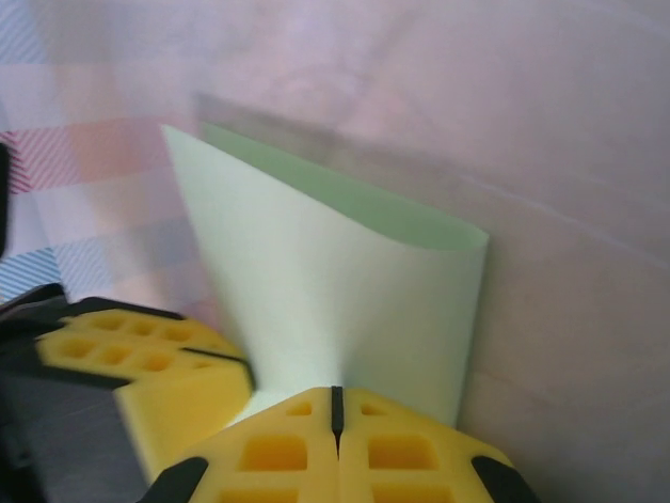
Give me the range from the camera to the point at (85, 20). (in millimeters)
170 mm
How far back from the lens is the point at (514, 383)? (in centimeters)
6.2 cm
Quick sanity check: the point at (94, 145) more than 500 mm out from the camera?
no
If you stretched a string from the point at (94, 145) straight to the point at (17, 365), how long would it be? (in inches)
5.7 in
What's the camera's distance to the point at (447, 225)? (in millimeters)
62 mm
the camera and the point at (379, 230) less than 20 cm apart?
yes
